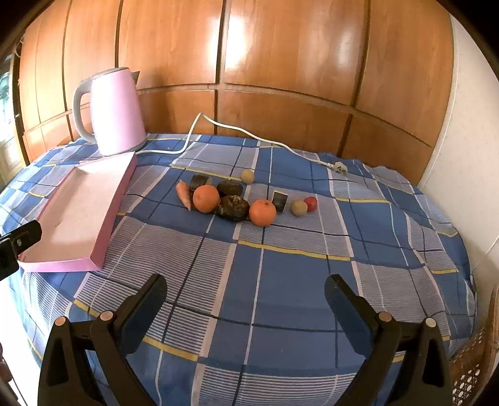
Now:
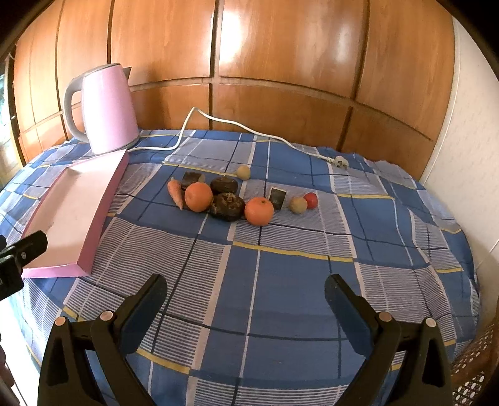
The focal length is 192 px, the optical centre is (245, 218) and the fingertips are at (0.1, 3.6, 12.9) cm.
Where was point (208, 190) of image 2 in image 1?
[215, 192]
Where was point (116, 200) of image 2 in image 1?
[125, 200]
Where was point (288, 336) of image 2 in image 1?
[289, 327]
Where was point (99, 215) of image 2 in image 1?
[110, 214]
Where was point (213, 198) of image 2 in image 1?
[219, 200]
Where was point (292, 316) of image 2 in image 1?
[293, 309]
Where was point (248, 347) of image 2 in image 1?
[252, 336]
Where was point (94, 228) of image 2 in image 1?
[105, 226]
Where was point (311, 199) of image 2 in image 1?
[311, 202]
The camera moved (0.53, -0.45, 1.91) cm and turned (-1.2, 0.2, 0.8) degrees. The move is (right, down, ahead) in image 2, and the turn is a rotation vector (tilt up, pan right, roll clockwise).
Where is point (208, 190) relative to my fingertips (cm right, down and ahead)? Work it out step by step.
In image 1: (215, 192)
Lens distortion: small
Without the rotation = (215, 192) rotated by (1.2, -0.2, -0.8) degrees = (214, 188)
Disparity in x = 214 - 208 = 6 px, too small to triangulate
Depth ≈ 25.9 cm
Right of the camera ≈ -5.2 cm
Down from the camera ≈ -3.8 cm
Offset = (right, down, depth) - fingertips = (-5.2, -3.8, 25.9) - (0.1, 3.6, 12.9) = (-5.3, -7.4, 13.0) cm
Between the fingers? no
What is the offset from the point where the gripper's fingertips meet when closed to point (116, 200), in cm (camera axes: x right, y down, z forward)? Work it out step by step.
In image 1: (125, 200)
Lens distortion: too large to triangulate
Depth ≈ 26.3 cm
Right of the camera ≈ -21.3 cm
Down from the camera ≈ -2.9 cm
Offset = (right, down, depth) - fingertips = (-21.3, -2.9, 26.3) - (0.1, 3.6, 12.9) = (-21.4, -6.5, 13.4) cm
Between the fingers? no
